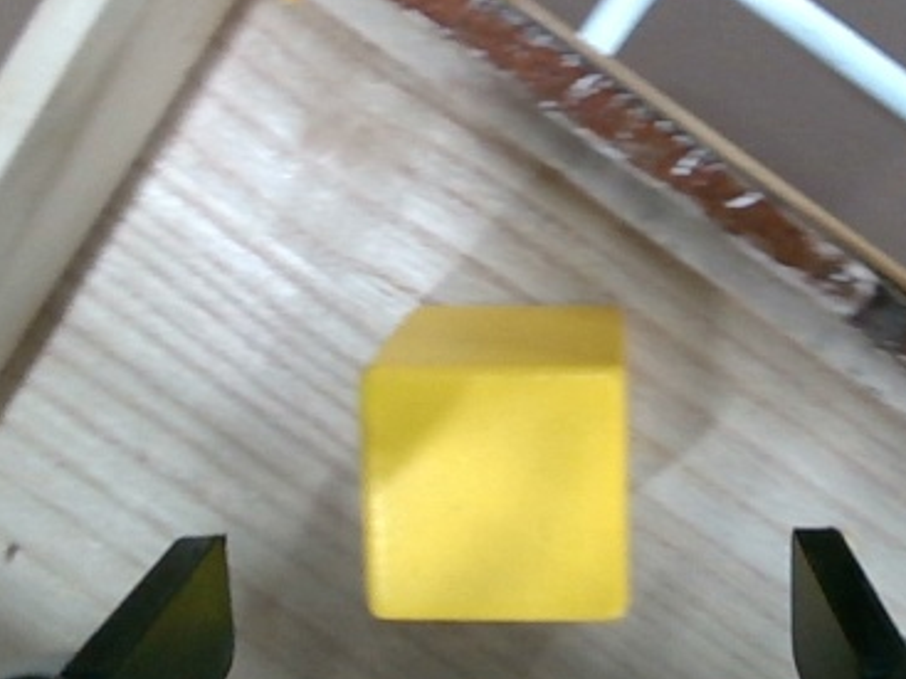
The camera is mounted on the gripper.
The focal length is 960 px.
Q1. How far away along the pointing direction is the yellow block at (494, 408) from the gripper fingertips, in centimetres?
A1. Roughly 0.7 centimetres.

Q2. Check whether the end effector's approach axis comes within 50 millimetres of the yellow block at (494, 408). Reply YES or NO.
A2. YES.

